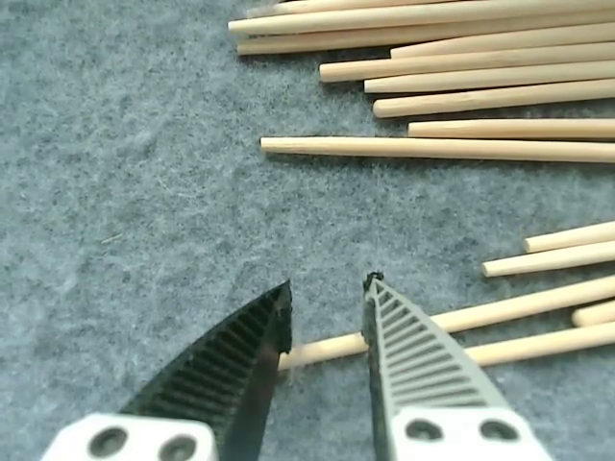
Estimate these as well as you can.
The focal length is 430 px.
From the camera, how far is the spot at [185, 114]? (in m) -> 0.142
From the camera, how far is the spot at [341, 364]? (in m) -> 0.130
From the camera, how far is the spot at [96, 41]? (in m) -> 0.147
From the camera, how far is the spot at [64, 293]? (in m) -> 0.139
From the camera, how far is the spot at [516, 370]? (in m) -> 0.128
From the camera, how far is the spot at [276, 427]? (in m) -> 0.130
